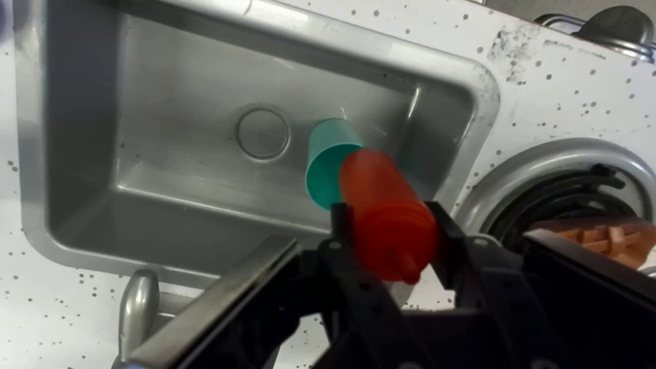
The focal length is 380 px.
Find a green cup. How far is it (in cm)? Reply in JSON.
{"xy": [335, 141], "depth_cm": 21.7}
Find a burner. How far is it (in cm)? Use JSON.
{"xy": [568, 196], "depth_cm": 21.0}
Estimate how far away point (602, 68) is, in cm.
19.7
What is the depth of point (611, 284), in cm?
9.8
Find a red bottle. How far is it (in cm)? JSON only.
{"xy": [395, 227], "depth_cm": 14.0}
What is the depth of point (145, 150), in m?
0.274
